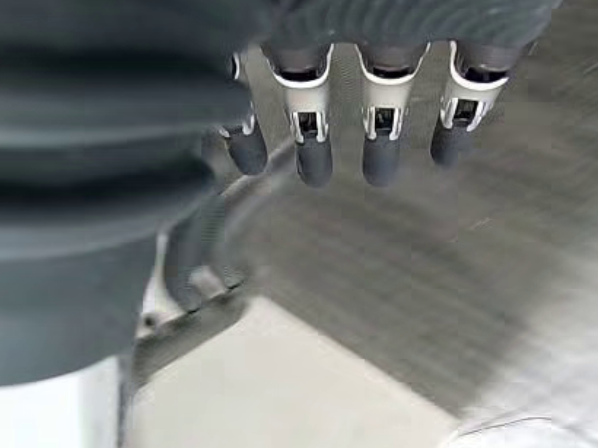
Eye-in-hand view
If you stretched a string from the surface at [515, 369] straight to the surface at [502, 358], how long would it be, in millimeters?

26 millimetres

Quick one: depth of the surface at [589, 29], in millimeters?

499 millimetres

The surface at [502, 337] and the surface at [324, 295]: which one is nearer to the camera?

the surface at [502, 337]

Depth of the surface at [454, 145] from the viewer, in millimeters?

188 millimetres

